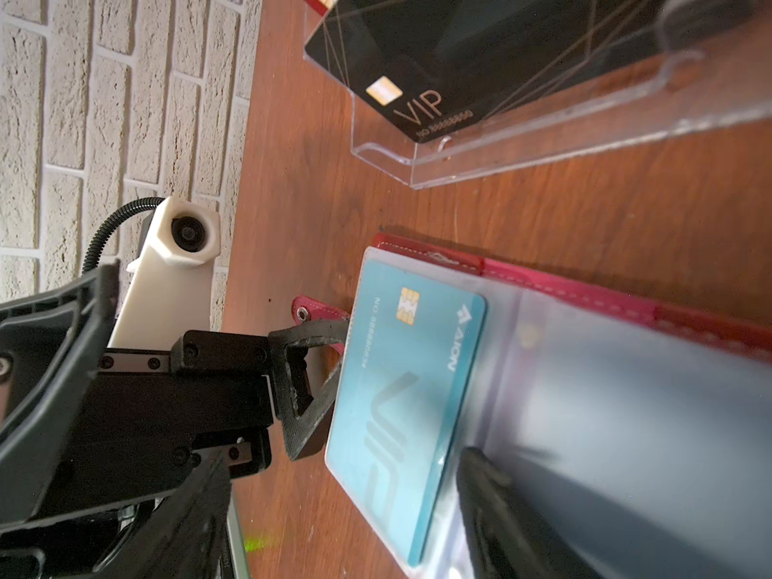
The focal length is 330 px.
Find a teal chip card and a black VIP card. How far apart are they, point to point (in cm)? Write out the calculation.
Teal chip card: at (418, 320), depth ≈ 10.5 cm
Black VIP card: at (444, 63), depth ≈ 8.7 cm
Gap in the image plane ≈ 6.6 cm
Depth gap = 10.5 − 8.7 = 1.8 cm
Total distance = √(gap in the image plane² + depth gap²) = √(6.6² + 1.8²) = 6.8 cm
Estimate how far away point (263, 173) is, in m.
0.355
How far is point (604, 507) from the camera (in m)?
0.064
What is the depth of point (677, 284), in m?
0.062
